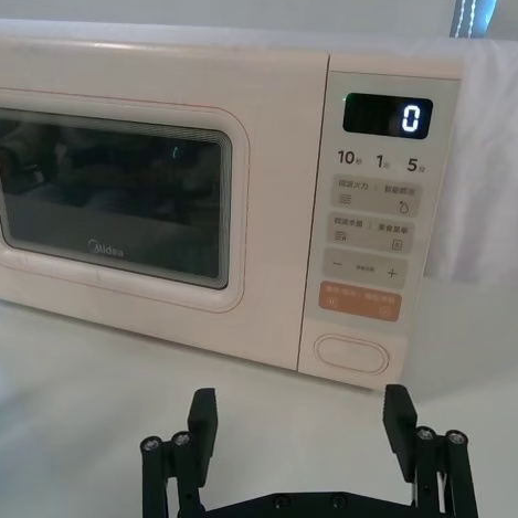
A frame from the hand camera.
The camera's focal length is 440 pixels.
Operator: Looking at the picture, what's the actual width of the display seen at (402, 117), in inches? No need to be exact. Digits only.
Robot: 1
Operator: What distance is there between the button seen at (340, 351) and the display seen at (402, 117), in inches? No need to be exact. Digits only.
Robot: 7
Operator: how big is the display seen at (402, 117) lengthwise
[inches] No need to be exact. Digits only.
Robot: 2
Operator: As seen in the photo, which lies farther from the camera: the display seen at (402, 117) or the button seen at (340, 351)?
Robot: button
